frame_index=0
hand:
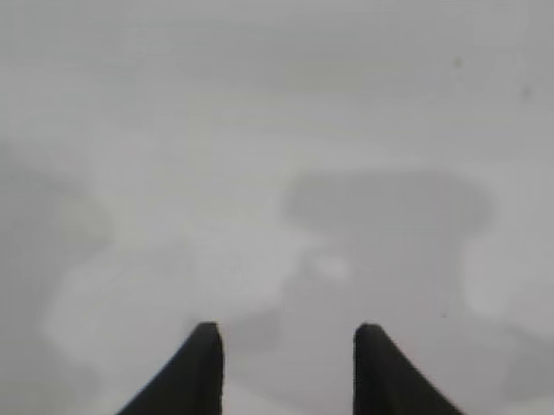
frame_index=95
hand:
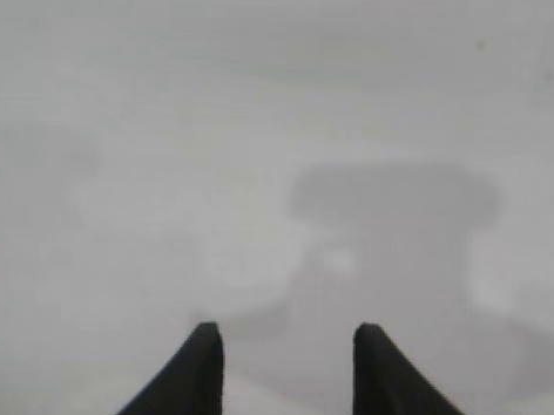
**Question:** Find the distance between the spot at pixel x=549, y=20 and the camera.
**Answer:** 28.6 centimeters, roughly.

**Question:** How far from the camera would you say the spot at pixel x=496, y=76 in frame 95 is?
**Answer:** Around 28.2 centimeters.

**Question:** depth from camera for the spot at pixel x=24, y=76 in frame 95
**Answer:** Its depth is about 33.0 centimeters.

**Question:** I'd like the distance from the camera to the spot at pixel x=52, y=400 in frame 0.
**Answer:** That's 31.0 centimeters.

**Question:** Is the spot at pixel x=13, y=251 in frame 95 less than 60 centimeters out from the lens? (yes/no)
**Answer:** Yes

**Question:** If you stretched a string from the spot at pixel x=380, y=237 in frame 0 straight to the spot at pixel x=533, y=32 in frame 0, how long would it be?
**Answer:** Around 13.1 centimeters, point to point.

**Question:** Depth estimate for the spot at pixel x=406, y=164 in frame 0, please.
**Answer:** The depth is 29.3 centimeters.

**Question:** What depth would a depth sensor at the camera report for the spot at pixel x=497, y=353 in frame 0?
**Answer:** Looks like 27.1 centimeters.

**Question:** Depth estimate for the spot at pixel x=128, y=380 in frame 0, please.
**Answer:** It's about 30.5 centimeters away.

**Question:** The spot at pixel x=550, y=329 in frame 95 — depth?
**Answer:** The depth is 26.3 centimeters.

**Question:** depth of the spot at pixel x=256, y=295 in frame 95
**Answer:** Roughly 29.1 centimeters.

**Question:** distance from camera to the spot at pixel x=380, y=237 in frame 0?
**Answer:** I'd estimate 29.1 centimeters.

